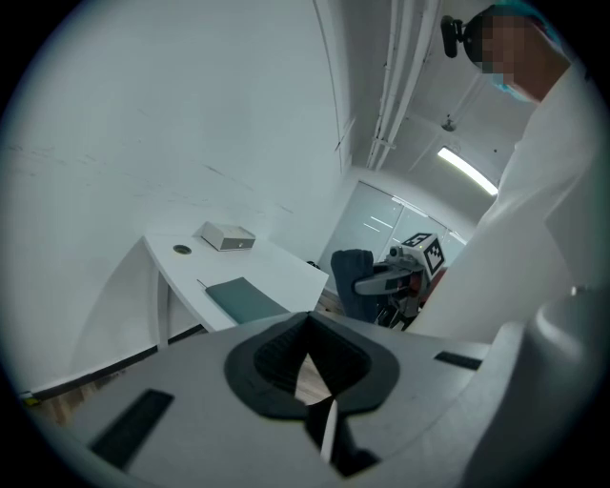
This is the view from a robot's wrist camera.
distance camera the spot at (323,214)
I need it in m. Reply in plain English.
It's roughly 2.278 meters from the lens.
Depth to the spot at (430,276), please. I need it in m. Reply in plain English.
I'd estimate 0.204 meters.
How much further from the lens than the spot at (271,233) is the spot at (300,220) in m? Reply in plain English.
Estimated 0.419 meters.
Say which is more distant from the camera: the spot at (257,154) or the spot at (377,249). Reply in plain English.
It would be the spot at (377,249).
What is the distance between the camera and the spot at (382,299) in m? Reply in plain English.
0.271 meters from the camera.
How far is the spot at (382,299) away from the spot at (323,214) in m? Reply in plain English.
Roughly 2.092 meters.
